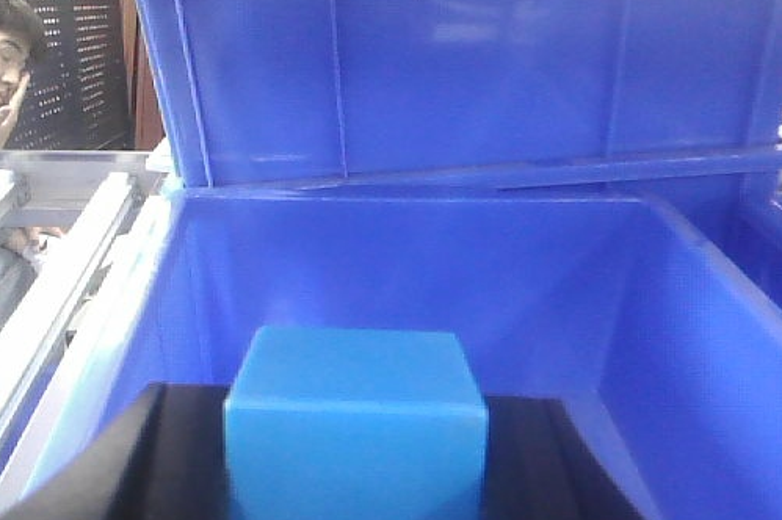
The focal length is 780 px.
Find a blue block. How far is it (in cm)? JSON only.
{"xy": [354, 428], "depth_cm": 10.2}
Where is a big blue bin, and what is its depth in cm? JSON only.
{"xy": [580, 298], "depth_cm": 59.2}
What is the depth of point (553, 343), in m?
0.610
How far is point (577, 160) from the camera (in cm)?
56.8
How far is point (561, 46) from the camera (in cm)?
53.1
